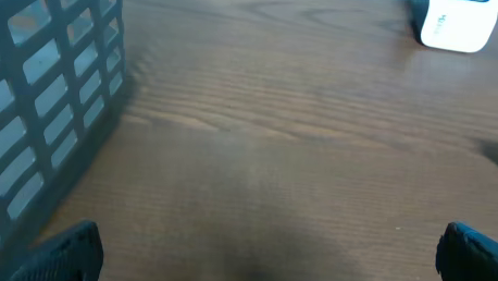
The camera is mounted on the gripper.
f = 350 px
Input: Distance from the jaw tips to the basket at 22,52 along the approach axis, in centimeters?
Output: 8.7 cm from the fingertips.
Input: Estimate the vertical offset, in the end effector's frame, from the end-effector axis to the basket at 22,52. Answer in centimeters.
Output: The gripper should go 2.8 cm up.
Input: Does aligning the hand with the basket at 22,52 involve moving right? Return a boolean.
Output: False
